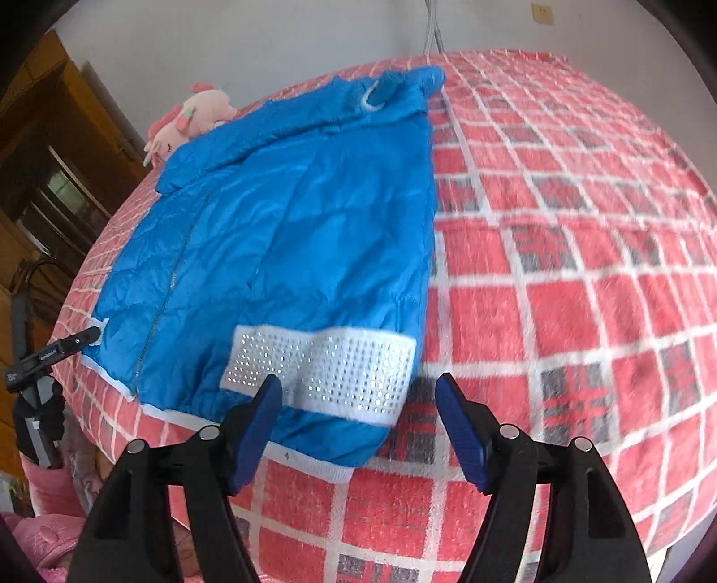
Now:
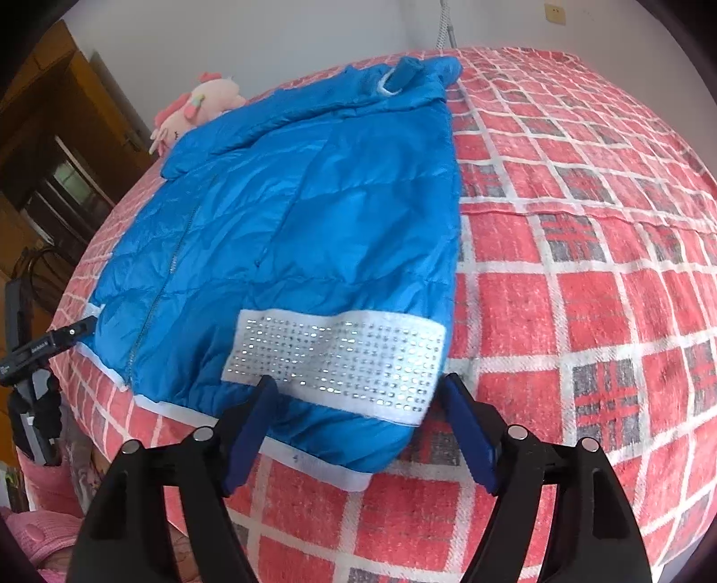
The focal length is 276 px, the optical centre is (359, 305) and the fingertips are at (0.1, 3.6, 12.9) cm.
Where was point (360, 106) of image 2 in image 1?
[345, 123]
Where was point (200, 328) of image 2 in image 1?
[202, 342]
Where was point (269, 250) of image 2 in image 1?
[260, 271]
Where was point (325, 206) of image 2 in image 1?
[309, 228]
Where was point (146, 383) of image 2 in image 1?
[153, 393]
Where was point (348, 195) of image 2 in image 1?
[330, 218]
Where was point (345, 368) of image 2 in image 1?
[329, 377]
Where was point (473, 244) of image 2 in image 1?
[446, 259]
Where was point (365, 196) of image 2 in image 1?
[345, 219]
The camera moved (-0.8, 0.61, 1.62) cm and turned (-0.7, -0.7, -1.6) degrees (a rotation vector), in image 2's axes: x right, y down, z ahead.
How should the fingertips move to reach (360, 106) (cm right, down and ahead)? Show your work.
Same point in image 1: (345, 123)
Lens distortion: too large to triangulate
Depth ≈ 22.9 cm
Right of the camera ≈ 0.2 cm
Down from the camera ≈ -20.3 cm
Offset = (right, down, depth) - fingertips = (0.2, -20.3, 22.9) - (0.1, 3.6, 12.9) = (0.1, -23.9, 10.0) cm
Is that point where the fingertips would close? no
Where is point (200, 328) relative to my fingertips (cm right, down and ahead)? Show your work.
Same point in image 1: (202, 342)
Lens distortion: too large to triangulate
Depth ≈ 13.6 cm
Right of the camera ≈ -8.9 cm
Down from the camera ≈ 1.3 cm
Offset = (right, down, depth) - fingertips = (-8.9, 1.3, 13.6) - (0.1, 3.6, 12.9) = (-9.0, -2.3, 0.7) cm
Is that point where the fingertips would close? no
